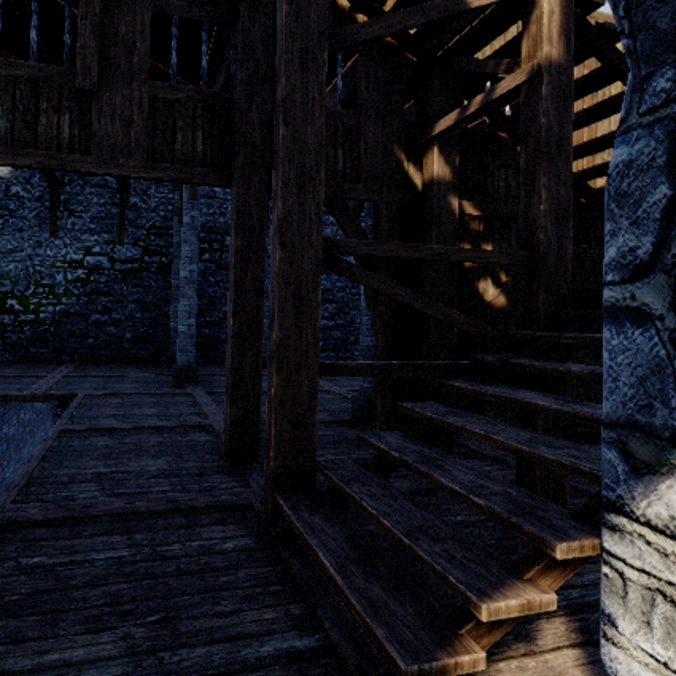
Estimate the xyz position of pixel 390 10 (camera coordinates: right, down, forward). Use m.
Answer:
(0.57, -3.68, 5.52)

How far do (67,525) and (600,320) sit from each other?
14.7 ft

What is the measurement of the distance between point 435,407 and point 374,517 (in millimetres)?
1232

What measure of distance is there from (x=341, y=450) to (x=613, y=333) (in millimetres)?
4432

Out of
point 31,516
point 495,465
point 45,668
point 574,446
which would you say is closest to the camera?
point 45,668

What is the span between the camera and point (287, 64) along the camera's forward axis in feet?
11.6

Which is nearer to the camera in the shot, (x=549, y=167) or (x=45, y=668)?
(x=45, y=668)

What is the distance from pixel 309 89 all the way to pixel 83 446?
469 centimetres

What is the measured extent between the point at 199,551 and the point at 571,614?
2227 millimetres

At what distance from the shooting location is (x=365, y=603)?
2336 mm

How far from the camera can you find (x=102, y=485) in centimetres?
453

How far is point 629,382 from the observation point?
2020mm

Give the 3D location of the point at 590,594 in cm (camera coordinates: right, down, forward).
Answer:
(146, 148, 326)

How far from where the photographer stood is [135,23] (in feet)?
16.4

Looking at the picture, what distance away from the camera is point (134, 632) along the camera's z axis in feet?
8.34

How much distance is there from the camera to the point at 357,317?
60.7 feet

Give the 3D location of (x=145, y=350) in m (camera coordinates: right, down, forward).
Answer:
(-6.21, 0.37, 15.84)

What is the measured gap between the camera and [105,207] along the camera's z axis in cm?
1559

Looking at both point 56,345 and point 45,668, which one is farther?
point 56,345

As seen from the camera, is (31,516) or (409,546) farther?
(31,516)

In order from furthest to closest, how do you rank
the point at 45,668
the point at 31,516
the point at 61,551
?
the point at 31,516 > the point at 61,551 > the point at 45,668

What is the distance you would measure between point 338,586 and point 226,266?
51.1ft

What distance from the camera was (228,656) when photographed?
7.98ft
